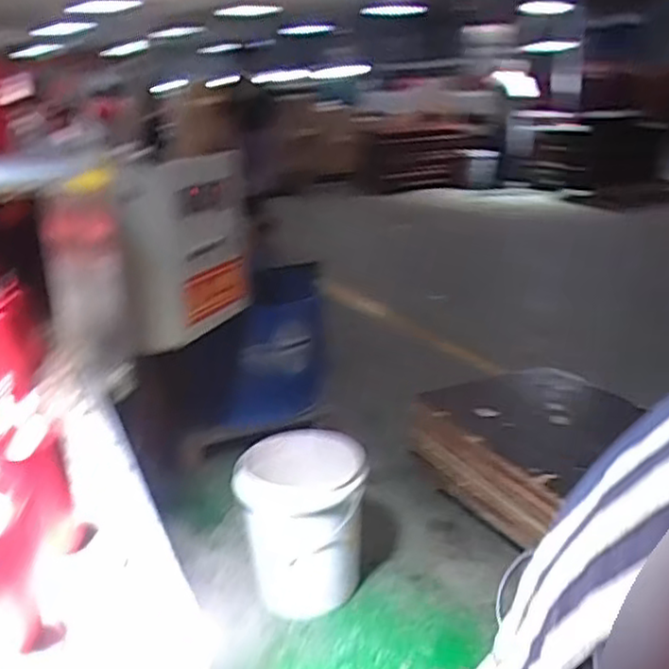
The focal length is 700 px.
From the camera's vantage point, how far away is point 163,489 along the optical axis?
2.36 meters

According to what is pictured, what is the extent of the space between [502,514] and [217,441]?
1015 millimetres

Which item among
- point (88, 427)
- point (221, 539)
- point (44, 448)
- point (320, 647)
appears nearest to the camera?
point (44, 448)

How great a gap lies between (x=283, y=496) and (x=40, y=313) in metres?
0.70

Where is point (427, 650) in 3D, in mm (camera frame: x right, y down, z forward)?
(216, 733, 1633)

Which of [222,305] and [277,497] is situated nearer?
[277,497]

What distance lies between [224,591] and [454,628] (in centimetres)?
62.7

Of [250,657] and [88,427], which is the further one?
[250,657]

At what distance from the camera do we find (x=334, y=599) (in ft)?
5.94

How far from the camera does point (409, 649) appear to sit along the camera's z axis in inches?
64.58

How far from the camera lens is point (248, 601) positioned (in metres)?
1.91

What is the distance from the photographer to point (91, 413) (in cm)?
129.6

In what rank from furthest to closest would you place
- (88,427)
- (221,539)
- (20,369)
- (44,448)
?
(221,539) → (20,369) → (88,427) → (44,448)

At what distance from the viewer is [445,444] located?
7.413 ft

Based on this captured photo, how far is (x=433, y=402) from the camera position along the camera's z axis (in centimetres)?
234.2

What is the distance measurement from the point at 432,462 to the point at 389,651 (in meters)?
0.73

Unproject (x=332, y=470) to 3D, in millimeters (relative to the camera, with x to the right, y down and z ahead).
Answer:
(-6, 344, 1787)

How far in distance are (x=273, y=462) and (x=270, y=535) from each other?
0.18m

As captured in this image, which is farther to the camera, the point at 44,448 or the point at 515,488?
the point at 515,488

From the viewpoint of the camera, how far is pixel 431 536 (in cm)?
206.8

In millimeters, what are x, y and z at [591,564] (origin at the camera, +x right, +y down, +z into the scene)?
(73, 65, 199)

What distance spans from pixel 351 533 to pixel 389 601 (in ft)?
0.71

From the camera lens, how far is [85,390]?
54.84 inches
